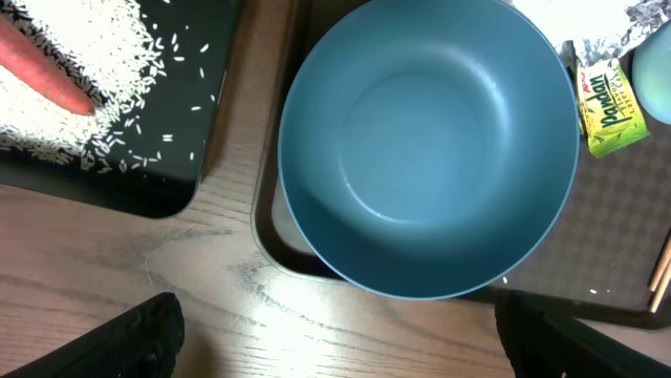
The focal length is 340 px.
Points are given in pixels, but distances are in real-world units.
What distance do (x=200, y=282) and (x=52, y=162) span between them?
0.14 m

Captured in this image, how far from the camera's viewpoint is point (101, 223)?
25.4 cm

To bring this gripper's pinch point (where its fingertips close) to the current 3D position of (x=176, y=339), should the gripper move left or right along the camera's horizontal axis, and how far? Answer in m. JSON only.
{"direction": "left", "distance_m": 0.045}

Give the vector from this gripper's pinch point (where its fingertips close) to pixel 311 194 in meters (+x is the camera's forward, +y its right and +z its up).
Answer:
(0.149, -0.018, 0.030)

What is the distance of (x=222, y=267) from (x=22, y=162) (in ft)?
0.51

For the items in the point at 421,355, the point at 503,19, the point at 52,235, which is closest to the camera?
the point at 503,19

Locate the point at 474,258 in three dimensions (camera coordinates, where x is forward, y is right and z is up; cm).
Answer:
(25.7, 10.3, -5.2)

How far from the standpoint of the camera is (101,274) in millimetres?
261

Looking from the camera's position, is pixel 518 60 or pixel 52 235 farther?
pixel 52 235

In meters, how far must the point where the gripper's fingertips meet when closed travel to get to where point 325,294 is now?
0.20

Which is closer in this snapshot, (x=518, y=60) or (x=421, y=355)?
(x=518, y=60)

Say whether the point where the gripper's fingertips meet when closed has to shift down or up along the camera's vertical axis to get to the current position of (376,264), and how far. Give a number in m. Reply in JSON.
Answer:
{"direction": "down", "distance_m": 0.022}

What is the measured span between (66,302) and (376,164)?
264 mm

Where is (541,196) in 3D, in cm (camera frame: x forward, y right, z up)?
(24.6, 14.7, -0.5)

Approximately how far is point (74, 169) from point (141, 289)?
10.1 centimetres

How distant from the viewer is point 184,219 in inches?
10.22

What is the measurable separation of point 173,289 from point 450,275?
215mm

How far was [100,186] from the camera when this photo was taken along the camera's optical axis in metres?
0.24

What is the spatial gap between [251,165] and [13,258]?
0.19 metres

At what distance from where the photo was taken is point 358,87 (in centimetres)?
24.7

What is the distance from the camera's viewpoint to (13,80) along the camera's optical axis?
0.23 metres

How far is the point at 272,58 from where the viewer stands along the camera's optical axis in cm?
24.6

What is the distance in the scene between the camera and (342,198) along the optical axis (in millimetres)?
262

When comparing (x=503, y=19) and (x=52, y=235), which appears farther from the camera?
(x=52, y=235)

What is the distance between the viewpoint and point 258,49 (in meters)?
0.24

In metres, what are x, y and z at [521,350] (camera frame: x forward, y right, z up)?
(0.080, 0.043, -0.038)

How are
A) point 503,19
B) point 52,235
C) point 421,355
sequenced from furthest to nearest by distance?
point 421,355 > point 52,235 > point 503,19
